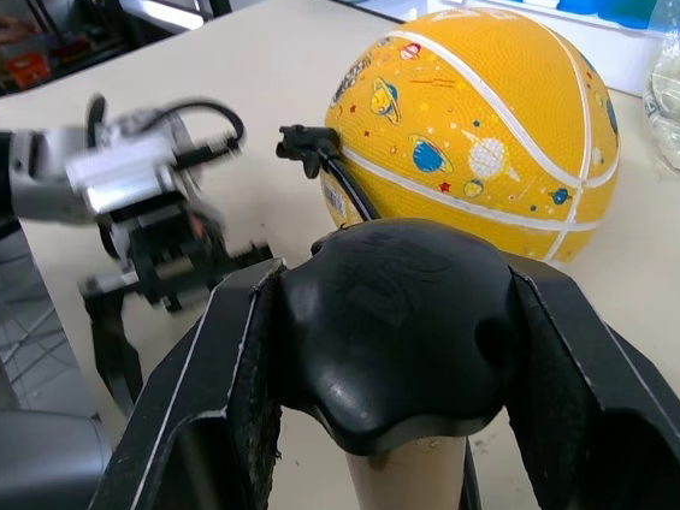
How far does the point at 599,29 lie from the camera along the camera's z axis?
1.437 feet

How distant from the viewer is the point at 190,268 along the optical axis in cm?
26.7

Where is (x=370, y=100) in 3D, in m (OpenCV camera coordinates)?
(0.015, -0.079, 0.238)

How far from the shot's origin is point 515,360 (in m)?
0.073

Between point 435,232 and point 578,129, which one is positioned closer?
point 435,232

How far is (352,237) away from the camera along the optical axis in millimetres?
84

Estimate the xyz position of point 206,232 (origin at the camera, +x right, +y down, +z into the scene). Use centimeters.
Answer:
(-7.5, -1.3, 26.5)

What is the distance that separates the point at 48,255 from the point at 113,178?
234mm

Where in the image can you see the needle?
[301, 146]

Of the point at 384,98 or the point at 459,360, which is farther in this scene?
the point at 384,98

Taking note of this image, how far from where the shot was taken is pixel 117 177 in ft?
0.710

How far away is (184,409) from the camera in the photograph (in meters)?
0.059

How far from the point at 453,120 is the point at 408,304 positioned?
0.163 m

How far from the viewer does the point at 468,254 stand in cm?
8.0

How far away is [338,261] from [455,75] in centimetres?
16.9

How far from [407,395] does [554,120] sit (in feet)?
0.628

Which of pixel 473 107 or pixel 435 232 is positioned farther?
pixel 473 107

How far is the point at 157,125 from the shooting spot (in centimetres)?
26.8
